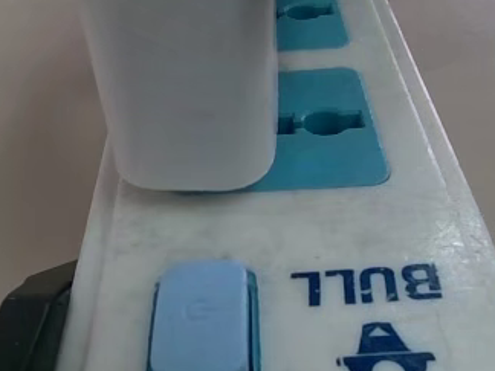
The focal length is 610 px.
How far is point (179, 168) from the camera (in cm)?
7.9
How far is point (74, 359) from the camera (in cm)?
6.9
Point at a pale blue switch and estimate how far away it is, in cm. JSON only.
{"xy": [200, 362], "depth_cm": 6.2}
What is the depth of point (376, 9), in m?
0.121
